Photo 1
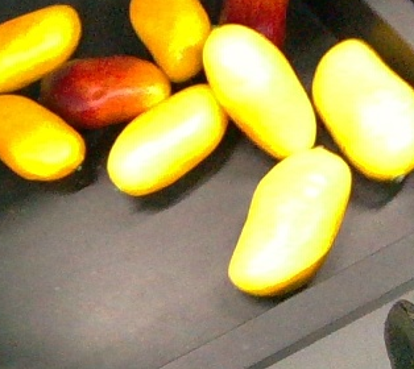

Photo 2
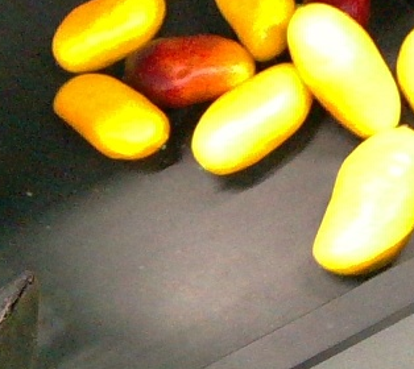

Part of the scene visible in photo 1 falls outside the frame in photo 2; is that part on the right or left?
Right.
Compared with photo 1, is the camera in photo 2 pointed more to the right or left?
Left.
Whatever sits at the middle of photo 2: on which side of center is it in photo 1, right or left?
Left.
